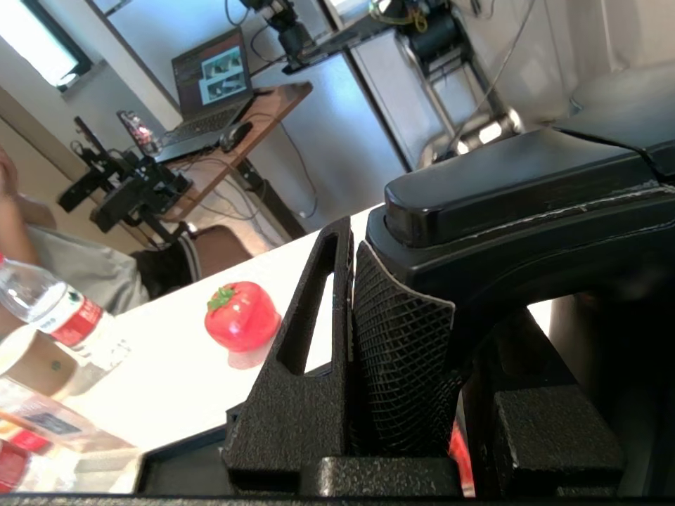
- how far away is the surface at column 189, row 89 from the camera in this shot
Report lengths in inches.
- 58.5 inches
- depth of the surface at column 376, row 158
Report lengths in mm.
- 1830 millimetres
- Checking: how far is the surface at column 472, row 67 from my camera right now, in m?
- 1.256 metres
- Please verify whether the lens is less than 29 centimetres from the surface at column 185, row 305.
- no
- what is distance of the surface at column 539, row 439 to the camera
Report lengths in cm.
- 6.8 centimetres
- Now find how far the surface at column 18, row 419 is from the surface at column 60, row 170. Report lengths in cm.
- 281.9 centimetres
